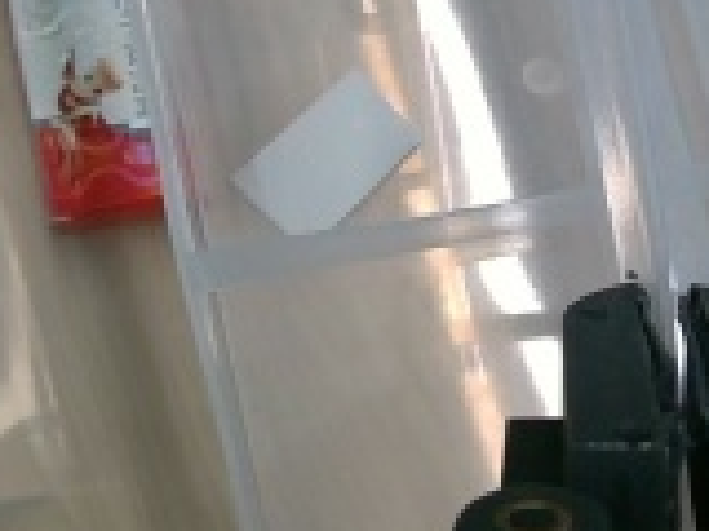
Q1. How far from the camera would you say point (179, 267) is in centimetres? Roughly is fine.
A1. 30 cm

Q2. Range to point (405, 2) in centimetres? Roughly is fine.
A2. 32 cm

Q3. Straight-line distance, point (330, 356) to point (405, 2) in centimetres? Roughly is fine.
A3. 12 cm

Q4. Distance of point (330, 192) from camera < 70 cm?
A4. yes

